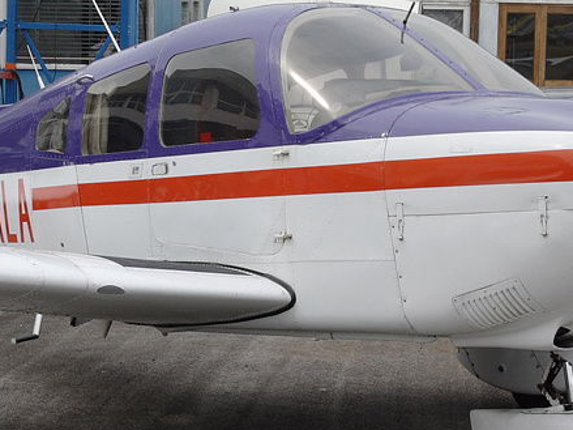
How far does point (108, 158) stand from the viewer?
604cm

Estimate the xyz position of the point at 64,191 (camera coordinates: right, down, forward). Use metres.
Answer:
(-1.06, -0.11, 6.27)

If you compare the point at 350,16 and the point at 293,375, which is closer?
the point at 350,16

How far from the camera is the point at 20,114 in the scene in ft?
22.0

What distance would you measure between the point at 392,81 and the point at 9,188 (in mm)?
2278

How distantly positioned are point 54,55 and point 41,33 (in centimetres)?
32

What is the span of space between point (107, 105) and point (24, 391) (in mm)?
1881

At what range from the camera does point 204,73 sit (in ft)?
18.7

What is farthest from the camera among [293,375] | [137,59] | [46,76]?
[46,76]

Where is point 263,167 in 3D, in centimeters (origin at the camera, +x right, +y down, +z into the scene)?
(-10, -19, 539)

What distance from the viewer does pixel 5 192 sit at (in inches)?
263

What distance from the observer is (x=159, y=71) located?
5884 millimetres

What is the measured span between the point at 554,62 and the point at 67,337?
14171 millimetres

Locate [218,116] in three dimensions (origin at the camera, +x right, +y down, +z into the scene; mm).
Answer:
(-289, -416, 5599)

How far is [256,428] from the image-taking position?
6424mm

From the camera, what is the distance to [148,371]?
766 centimetres

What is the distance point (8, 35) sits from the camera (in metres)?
14.6

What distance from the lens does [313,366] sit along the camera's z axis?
7.95 m

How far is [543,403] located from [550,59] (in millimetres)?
15741

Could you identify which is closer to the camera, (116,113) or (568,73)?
(116,113)

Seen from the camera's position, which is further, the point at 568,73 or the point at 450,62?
the point at 568,73

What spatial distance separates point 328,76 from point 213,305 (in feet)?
3.40

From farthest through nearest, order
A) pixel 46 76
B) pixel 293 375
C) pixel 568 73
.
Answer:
1. pixel 568 73
2. pixel 46 76
3. pixel 293 375
